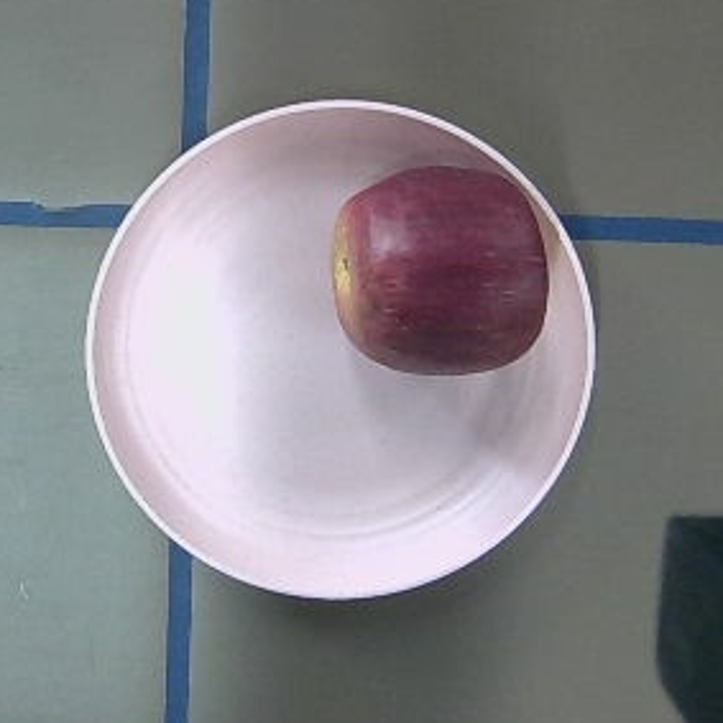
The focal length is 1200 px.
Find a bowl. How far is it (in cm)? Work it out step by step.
Location: (325, 473)
Edges: (88, 350), (593, 350)
Apparent size = 593 − 88 = 505 px
Actual size ≈ 19.7 cm
Distance = focal length × actual size / apparent size = 1200 × 19.7 / 505 = 46.8 cm
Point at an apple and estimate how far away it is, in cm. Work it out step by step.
Location: (438, 249)
Edges: (333, 270), (545, 270)
Apparent size = 545 − 333 = 212 px
Actual size ≈ 7.5 cm
Distance = focal length × actual size / apparent size = 1200 × 7.5 / 212 = 42.5 cm
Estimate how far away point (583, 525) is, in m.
0.50
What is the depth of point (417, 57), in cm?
47.6
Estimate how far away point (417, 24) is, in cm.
47.4
